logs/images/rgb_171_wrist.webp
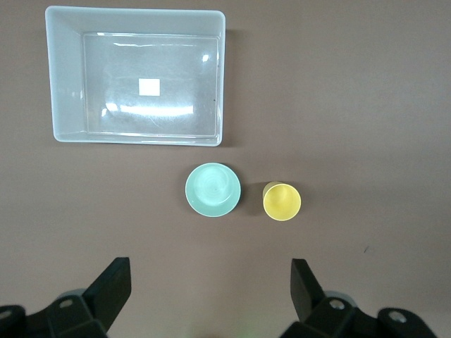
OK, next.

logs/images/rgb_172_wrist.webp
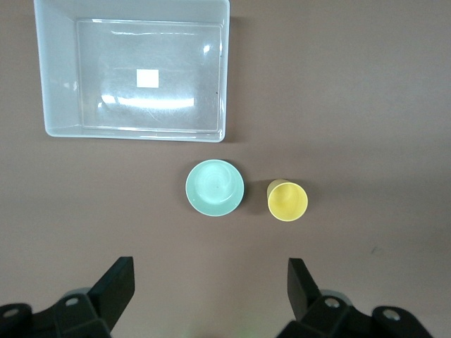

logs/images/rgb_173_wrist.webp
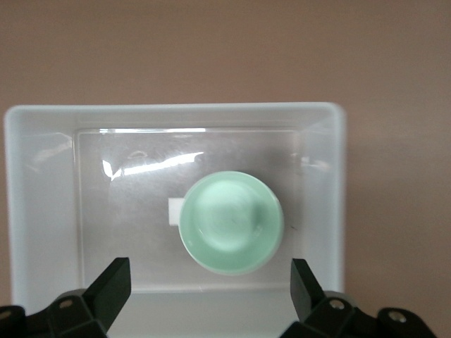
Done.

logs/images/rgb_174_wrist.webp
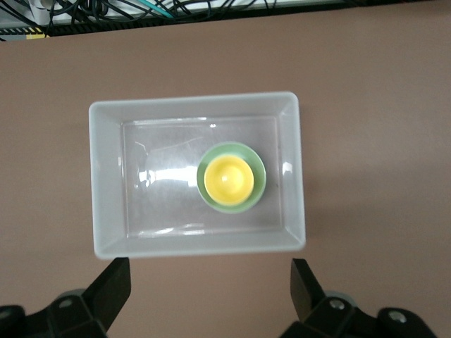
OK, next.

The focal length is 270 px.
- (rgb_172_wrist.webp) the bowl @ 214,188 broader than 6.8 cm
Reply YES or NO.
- YES
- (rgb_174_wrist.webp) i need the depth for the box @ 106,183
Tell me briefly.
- Maybe 44.5 cm.
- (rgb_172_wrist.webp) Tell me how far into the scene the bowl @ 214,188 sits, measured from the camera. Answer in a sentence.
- Its depth is about 60.1 cm.
